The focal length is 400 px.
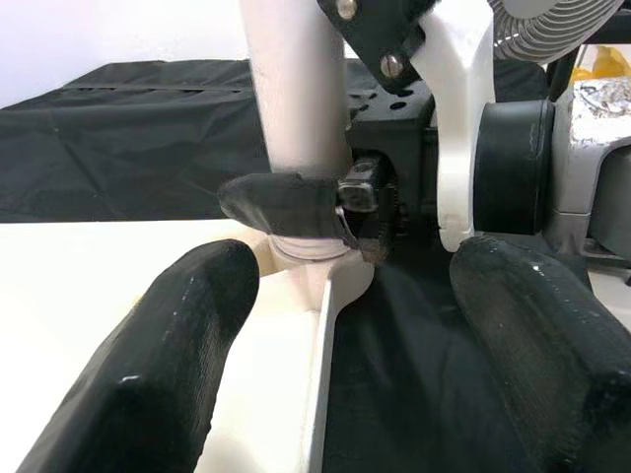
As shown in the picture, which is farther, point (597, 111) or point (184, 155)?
point (184, 155)

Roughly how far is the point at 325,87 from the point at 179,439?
0.401ft

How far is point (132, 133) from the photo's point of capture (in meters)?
0.38

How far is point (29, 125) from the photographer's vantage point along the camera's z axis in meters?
0.40

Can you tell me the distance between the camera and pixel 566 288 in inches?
2.62

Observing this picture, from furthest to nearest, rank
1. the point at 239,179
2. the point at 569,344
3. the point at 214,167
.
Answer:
the point at 214,167 → the point at 239,179 → the point at 569,344

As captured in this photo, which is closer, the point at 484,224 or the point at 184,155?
the point at 484,224

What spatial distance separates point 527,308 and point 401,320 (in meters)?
0.13

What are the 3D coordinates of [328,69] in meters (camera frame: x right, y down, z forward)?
(0.004, -0.060, 0.143)

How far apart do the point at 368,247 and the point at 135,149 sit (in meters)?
0.29

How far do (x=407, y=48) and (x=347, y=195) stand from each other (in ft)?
0.14

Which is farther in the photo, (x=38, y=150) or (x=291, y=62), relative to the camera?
(x=38, y=150)

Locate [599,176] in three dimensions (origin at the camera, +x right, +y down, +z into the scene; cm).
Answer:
(7.7, -1.6, 10.8)

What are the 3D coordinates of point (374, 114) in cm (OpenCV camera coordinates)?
(1.8, -3.9, 12.9)

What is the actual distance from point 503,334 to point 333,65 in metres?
0.11

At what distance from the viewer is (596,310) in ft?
0.20

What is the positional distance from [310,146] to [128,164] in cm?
23.9

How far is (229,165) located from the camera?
1.041 feet

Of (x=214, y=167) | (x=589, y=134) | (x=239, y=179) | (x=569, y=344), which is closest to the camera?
(x=569, y=344)

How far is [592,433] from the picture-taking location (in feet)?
0.19

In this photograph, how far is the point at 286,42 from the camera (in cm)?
13.6

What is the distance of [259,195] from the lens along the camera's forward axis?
0.484 feet

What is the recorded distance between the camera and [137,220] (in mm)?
275
